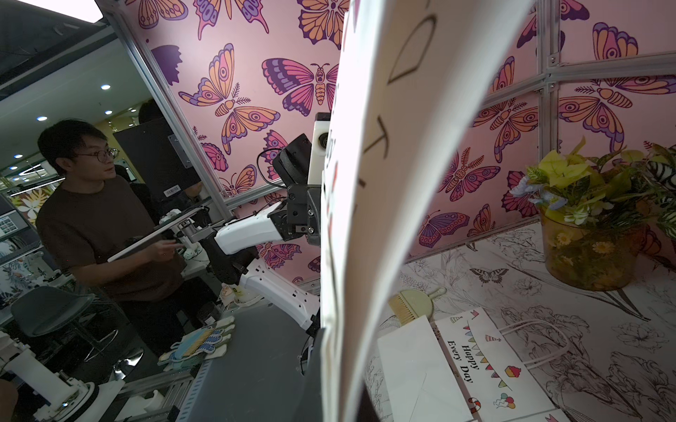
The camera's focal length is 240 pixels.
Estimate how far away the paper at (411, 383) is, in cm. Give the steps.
Actual size ≈ 13.7 cm
Opposite edges: (389, 393), (449, 367)
Apparent size = √((449 − 389)² + (393 − 367)²) = 65 px
Distance from the camera = focal length × actual size ÷ apparent size = 240 × 13.7 ÷ 65 = 50.6 cm
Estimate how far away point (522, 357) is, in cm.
47.5
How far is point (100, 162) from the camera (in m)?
1.02
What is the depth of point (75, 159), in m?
0.97
